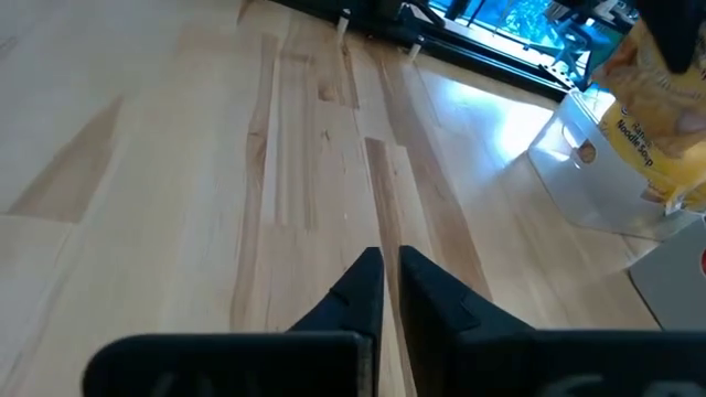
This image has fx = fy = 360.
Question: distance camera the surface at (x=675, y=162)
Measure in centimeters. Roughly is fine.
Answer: 34 centimeters.

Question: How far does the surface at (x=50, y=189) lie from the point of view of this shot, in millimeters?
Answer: 195 millimeters.

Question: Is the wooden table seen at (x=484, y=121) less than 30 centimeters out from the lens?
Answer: No.

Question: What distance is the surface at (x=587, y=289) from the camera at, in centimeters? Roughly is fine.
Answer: 32 centimeters.

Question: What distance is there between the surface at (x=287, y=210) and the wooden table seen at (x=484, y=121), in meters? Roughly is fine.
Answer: 0.31 meters.

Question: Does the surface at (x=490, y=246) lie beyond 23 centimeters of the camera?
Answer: Yes.

